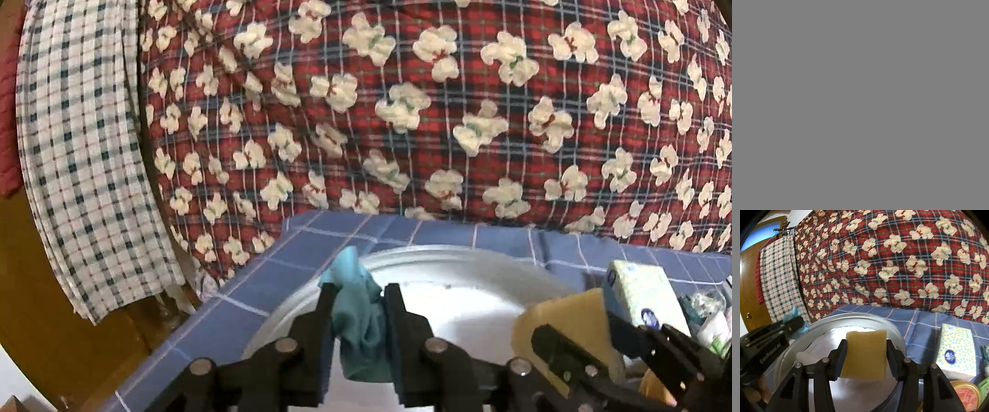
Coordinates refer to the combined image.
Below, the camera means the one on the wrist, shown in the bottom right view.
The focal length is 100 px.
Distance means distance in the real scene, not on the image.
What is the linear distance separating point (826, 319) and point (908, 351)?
23.7 cm

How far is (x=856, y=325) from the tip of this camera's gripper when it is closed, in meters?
0.156

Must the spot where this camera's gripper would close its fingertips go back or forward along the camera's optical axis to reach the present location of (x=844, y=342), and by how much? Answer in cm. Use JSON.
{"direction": "back", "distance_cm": 2.0}

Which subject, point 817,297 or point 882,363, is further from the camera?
point 817,297

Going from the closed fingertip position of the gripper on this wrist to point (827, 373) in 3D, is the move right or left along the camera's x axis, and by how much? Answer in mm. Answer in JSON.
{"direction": "left", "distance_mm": 31}

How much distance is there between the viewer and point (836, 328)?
0.287 m

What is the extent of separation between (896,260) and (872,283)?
0.140 meters

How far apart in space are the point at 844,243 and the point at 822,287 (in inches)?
14.29

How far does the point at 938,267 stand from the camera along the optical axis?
20.4cm

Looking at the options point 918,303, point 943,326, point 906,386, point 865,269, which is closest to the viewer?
point 906,386

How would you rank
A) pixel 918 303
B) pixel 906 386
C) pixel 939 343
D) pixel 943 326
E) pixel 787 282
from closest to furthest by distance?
1. pixel 906 386
2. pixel 939 343
3. pixel 943 326
4. pixel 918 303
5. pixel 787 282

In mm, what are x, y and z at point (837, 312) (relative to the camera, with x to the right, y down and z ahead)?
(-139, -22, 456)

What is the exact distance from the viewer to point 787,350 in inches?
6.94

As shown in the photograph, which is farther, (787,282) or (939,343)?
(787,282)

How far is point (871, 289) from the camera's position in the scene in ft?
1.299

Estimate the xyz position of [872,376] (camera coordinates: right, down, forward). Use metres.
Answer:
(0.007, 0.066, 0.091)

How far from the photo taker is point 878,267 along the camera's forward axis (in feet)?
1.039

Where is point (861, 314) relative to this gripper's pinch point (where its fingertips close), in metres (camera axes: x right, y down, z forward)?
(-0.012, -0.044, 0.133)

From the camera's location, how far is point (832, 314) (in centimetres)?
44.9

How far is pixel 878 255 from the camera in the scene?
0.287 m

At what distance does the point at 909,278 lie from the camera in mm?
283

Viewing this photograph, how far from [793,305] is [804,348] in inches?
26.11

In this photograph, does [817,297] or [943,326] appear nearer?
[943,326]

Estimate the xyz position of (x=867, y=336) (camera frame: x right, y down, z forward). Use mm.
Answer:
(2, 23, 116)

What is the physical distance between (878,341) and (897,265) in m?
0.280

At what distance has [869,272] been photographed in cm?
34.5

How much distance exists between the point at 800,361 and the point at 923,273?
0.429m
